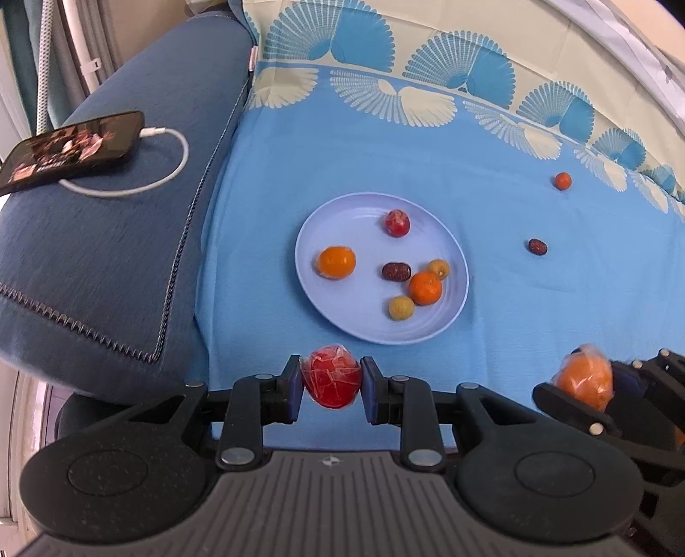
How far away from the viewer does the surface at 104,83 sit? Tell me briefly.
In camera coordinates, the surface at 104,83 has a depth of 26.4 cm.
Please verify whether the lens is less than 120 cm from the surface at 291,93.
Yes
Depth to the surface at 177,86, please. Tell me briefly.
The z-distance from the camera to the surface at 177,86 is 29.2 cm.
